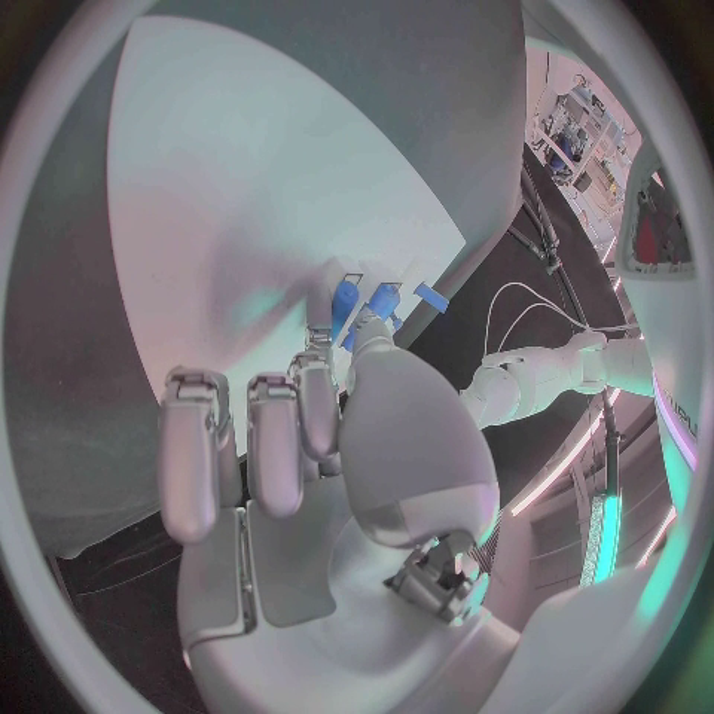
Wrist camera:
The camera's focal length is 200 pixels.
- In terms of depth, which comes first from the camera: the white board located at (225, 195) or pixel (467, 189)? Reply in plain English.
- Of pixel (467, 189) and the white board located at (225, 195), the one nearer the lens is the white board located at (225, 195).
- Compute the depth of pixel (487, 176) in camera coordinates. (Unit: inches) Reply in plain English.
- The z-distance from the camera to pixel (487, 176) is 6.3 in.
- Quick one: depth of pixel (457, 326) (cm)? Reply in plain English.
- The estimated depth of pixel (457, 326) from the camera is 66.8 cm.
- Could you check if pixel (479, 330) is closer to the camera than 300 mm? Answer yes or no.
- No.
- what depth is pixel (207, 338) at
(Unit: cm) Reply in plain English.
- The z-distance from the camera to pixel (207, 338) is 9.3 cm.
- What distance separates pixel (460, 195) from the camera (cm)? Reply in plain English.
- From the viewpoint of this photo, pixel (460, 195) is 16.0 cm away.
